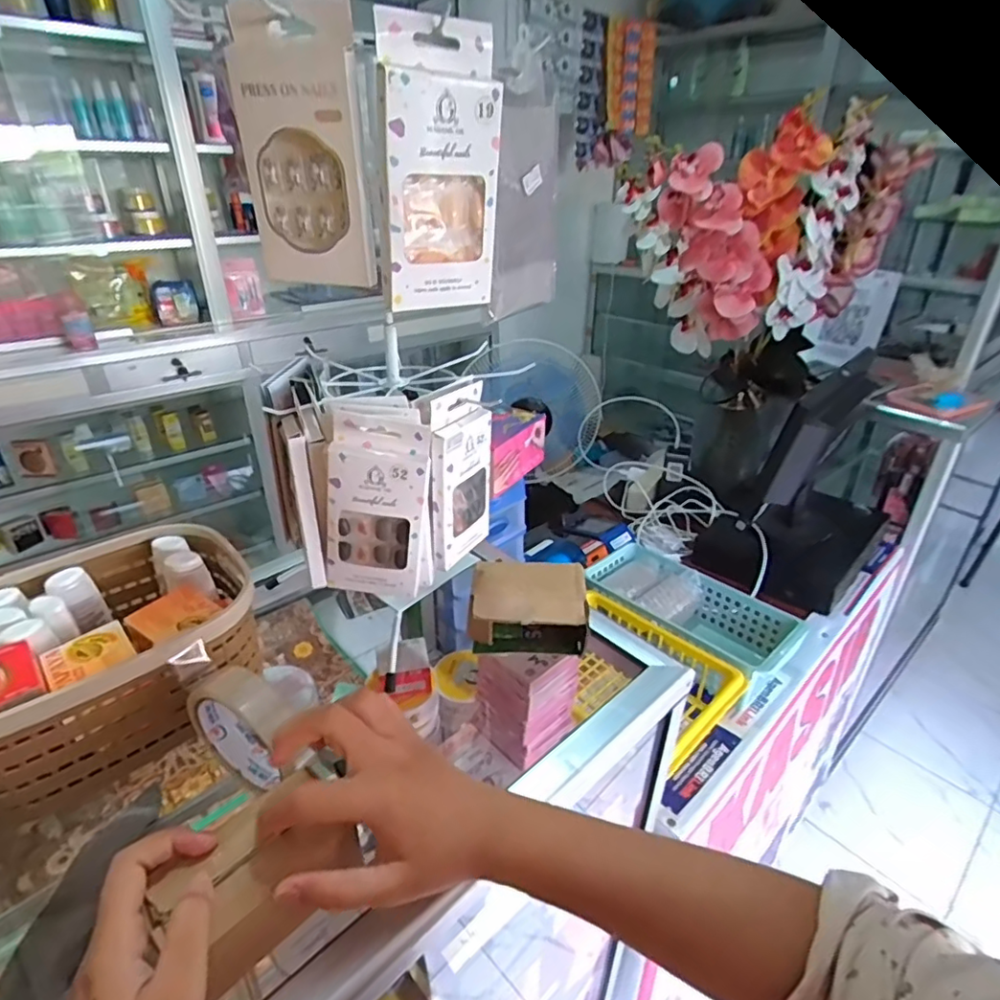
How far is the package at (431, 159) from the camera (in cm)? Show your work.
Opposite edges: (436, 14), (451, 308)
Real size ≈ 16.6 cm
Size in the image = √((451 - 436)² + (308 - 14)²) = 294 px
Focal length ≈ 590 px
Depth = focal length · real size / size in the image = 590 · 16.6 / 294 = 33.3 cm
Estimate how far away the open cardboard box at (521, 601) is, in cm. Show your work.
Opposite edges: (468, 607), (588, 607)
Real size ≈ 10.8 cm
Size in the image = 588 - 468 = 120 px
Depth = focal length · real size / size in the image = 590 · 10.8 / 120 = 53.1 cm
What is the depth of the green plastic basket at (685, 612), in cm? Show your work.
Opposite edges: (595, 564), (790, 655)
Real size ≈ 31.3 cm
Size in the image = √((790 - 595)² + (655 - 564)²) = 215 px
Depth = focal length · real size / size in the image = 590 · 31.3 / 215 = 85.9 cm
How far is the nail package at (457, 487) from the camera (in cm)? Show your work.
Opposite edges: (454, 384), (452, 567)
Real size ≈ 14.7 cm
Size in the image = √((454 - 452)² + (567 - 384)²) = 183 px
Depth = focal length · real size / size in the image = 590 · 14.7 / 183 = 47.4 cm
